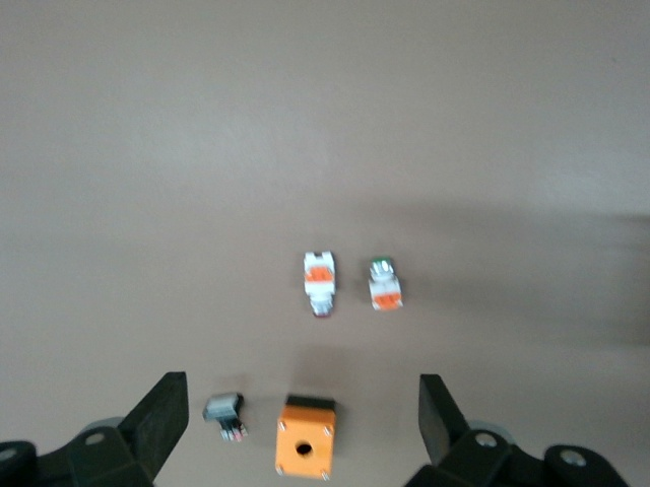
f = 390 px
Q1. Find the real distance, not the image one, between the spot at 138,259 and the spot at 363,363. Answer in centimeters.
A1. 34.6 centimeters

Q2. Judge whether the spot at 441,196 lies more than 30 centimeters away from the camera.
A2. yes

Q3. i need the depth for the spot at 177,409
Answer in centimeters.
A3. 14.3 centimeters

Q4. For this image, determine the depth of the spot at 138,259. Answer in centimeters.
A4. 54.8 centimeters

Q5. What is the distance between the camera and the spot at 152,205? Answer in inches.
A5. 21.0 inches

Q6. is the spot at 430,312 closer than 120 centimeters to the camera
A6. yes

